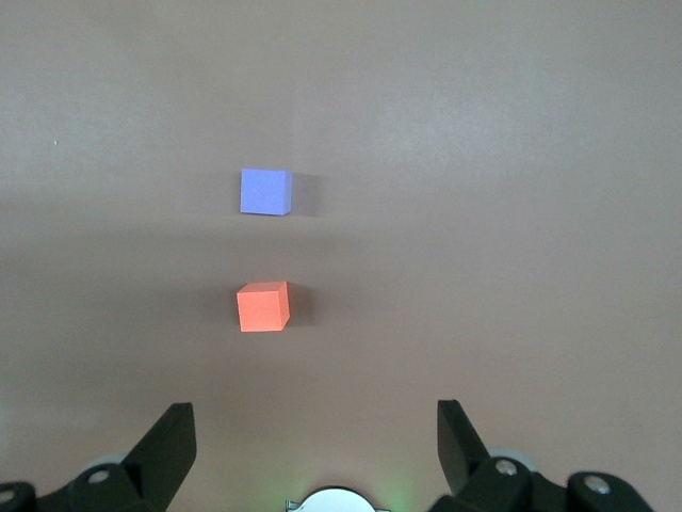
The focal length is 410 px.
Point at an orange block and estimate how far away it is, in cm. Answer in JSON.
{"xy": [261, 301], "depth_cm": 60.4}
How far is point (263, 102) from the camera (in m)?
0.603
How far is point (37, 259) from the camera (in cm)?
67.8
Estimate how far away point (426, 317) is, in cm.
65.2
